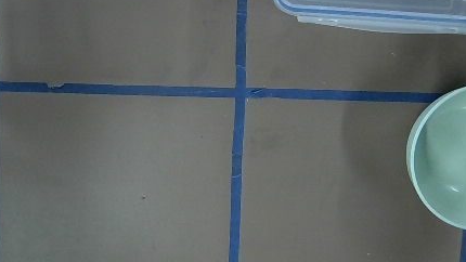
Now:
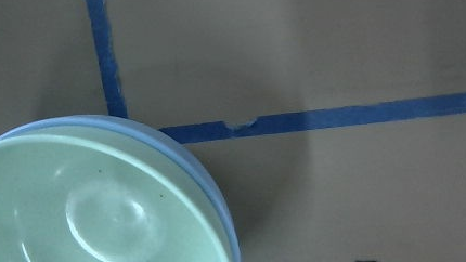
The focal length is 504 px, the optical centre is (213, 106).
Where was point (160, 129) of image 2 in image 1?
[13, 82]
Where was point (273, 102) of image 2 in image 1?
[72, 77]
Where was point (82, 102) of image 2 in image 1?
out of view
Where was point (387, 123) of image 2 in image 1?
[126, 95]
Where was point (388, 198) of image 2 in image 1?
[123, 134]
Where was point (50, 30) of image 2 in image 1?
out of view
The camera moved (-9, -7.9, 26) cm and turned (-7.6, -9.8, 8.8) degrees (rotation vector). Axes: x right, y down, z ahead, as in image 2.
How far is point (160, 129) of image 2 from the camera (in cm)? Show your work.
In image 1: (13, 82)
Lens distortion: small
Without the rotation = (13, 82) rotated by (7.6, 9.8, -8.8) degrees = (99, 41)
Disparity in y = 41 - 129 = -88 px
Pixels from centre = 41 - 106 = -65 px
Depth = (focal length * move down - pixels from centre * move ahead) / disparity = (504 * (-7.9) - (-65) * 26) / (-88) = (-3981.6 - (-1690)) / (-88) = -2291.6 / (-88) = 26.0 cm
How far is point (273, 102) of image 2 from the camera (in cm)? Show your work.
In image 1: (72, 77)
Lens distortion: small
Without the rotation = (72, 77) rotated by (7.6, 9.8, -8.8) degrees = (152, 26)
Disparity in x = 152 - 273 = -121 px
Pixels from centre = 152 - 213 = -61 px
Depth = (focal length * move right - pixels from centre * move ahead) / disparity = (504 * (-9) - (-61) * 26) / (-121) = (-4536 - (-1586)) / (-121) = -2950 / (-121) = 24.4 cm
